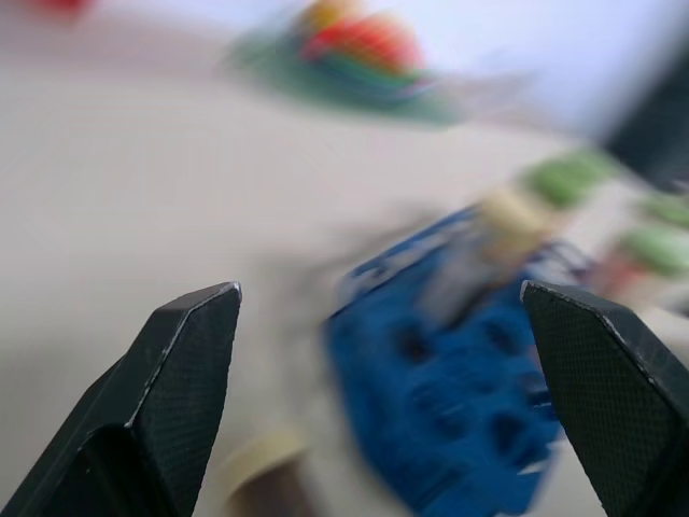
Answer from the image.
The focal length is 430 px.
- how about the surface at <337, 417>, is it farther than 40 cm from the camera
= No
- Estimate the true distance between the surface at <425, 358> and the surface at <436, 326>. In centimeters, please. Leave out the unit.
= 2.2
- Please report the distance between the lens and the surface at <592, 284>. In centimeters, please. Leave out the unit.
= 30.1
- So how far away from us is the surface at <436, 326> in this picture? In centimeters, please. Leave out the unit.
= 22.3
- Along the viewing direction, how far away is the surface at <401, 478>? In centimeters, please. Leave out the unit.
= 19.4
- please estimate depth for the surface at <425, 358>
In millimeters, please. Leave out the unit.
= 207
